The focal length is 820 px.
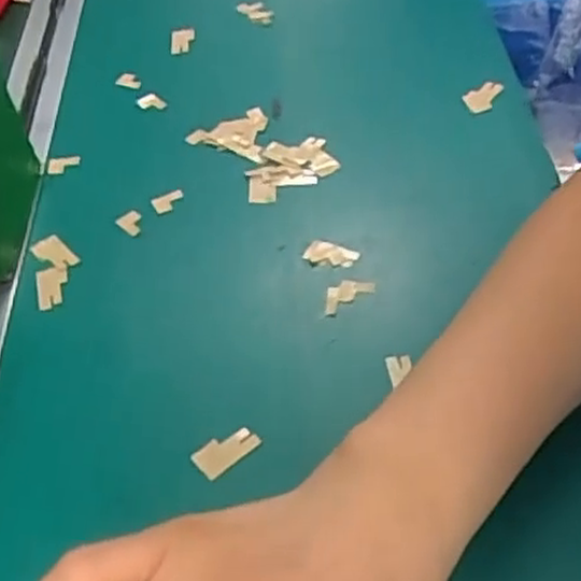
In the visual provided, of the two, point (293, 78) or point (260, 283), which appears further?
point (260, 283)

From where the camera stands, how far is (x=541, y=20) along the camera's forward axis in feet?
2.725

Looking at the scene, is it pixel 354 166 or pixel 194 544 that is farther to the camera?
pixel 354 166

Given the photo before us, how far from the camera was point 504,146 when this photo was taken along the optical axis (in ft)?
3.224

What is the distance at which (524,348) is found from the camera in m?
0.310

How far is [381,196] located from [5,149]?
1.893 ft

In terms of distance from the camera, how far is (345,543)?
0.760 feet

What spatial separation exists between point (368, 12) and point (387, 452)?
28.07 inches

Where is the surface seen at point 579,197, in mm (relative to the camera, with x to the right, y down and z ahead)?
(125, -40, 345)

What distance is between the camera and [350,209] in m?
0.969

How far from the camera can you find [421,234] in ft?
3.317

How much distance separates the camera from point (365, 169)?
96.4 centimetres

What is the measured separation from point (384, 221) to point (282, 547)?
2.565ft

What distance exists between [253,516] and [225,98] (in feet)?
2.272

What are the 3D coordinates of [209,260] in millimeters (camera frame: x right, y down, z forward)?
(-96, -36, 989)

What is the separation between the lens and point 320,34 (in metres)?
0.864

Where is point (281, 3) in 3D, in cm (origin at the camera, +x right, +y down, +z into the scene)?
(-0.9, -29.0, 81.7)

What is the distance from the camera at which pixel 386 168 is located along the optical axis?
3.204ft

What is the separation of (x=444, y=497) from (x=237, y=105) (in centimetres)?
69.9

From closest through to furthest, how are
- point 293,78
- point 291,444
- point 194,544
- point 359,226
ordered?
point 194,544
point 293,78
point 359,226
point 291,444

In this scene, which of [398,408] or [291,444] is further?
[291,444]

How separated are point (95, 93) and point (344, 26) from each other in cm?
41.3

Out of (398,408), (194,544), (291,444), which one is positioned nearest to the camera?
(194,544)
